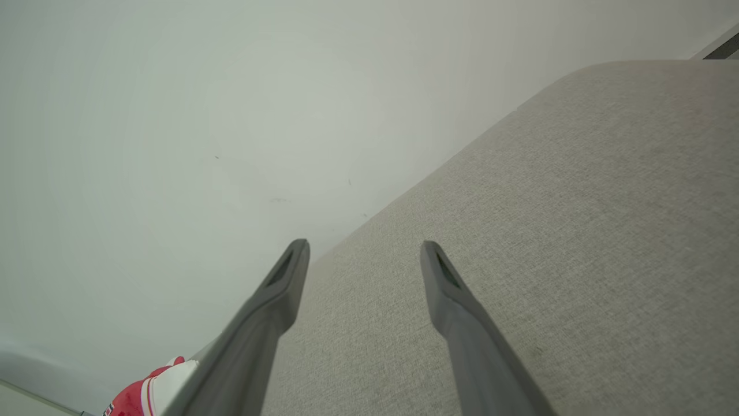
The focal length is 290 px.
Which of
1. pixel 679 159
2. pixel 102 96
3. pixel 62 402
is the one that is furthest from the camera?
pixel 62 402

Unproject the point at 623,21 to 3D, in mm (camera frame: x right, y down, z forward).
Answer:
(520, -374, 540)

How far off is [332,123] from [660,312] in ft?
1.83

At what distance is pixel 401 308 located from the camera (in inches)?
9.34

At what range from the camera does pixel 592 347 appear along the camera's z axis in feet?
0.46

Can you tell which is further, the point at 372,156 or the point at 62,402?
the point at 62,402

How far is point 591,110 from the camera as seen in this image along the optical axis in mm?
273

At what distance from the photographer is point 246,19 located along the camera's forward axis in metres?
0.49

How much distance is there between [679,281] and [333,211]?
60.1 cm

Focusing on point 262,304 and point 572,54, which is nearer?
point 262,304

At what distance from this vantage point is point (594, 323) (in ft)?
0.48

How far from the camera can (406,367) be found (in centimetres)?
19.6

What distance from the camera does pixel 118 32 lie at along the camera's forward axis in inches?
19.04

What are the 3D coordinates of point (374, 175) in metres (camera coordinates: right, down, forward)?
(0.018, -0.070, 0.651)

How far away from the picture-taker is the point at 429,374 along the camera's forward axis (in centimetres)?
18.3

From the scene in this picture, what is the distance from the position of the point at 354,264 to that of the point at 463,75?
45.5cm

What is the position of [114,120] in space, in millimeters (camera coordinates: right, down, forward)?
(-510, -172, 553)

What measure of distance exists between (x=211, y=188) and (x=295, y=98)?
282mm

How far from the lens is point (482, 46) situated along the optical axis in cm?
54.6

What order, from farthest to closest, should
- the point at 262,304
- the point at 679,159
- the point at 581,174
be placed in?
the point at 581,174 → the point at 679,159 → the point at 262,304

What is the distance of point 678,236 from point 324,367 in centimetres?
26.3

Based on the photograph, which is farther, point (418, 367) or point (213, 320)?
point (213, 320)

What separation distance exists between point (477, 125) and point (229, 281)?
0.73 meters
